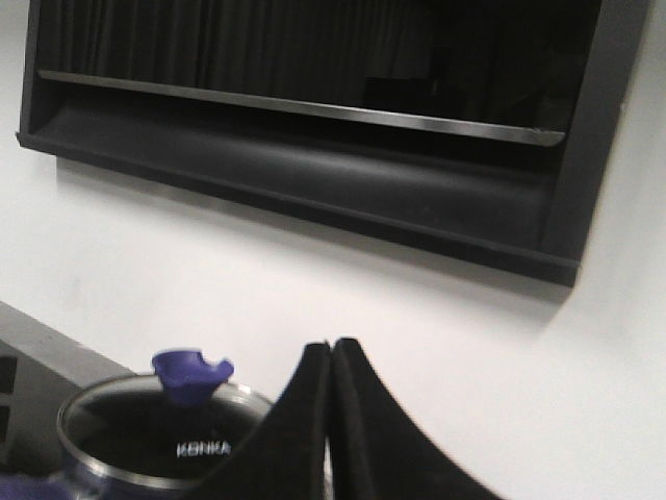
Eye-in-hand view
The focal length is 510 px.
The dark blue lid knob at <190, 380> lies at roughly 14.4 in from the camera.
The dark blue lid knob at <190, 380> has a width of 1.9 in.
